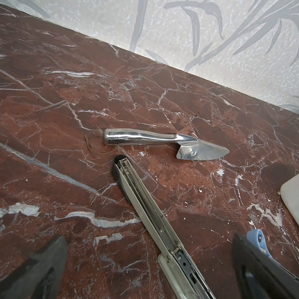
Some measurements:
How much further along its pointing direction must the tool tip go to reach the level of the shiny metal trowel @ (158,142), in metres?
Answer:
0.219 metres
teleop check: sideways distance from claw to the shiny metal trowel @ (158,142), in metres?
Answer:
Right 0.022 metres
